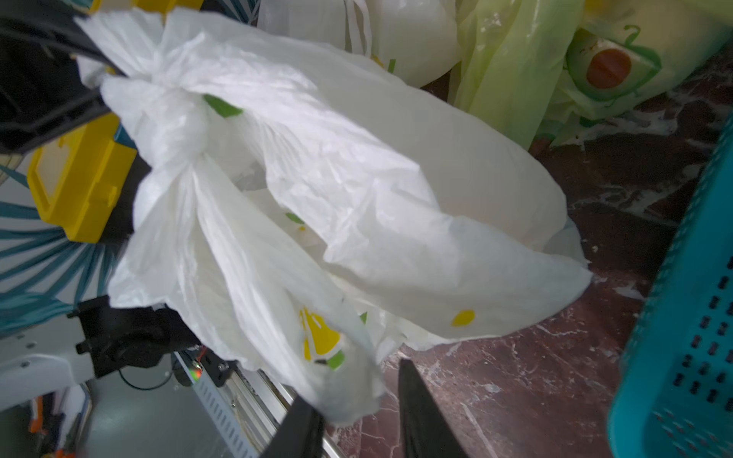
Compared with pixel (102, 280), is pixel (370, 208) farther from the camera?
a: No b: Yes
a
Calculate the distance from pixel (102, 280) to pixel (183, 426).
a: 39 centimetres b: 59 centimetres
a
Compute the depth of pixel (590, 311) in camera coordinates.
a: 87 centimetres b: 55 centimetres c: 35 centimetres d: 23 centimetres
d
